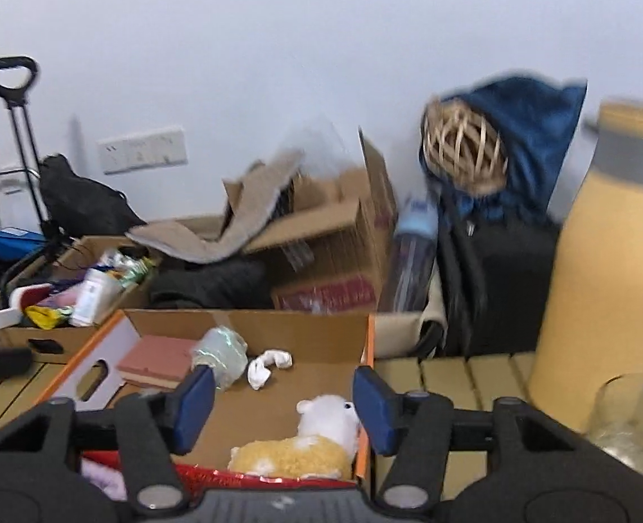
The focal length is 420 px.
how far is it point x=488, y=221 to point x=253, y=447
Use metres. about 0.622 m
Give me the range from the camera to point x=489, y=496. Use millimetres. about 54 mm
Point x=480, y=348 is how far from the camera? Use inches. about 19.2 in
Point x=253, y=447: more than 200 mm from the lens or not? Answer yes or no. yes
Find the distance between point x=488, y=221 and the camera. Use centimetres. about 75.4 cm
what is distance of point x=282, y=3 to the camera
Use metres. about 0.816 m
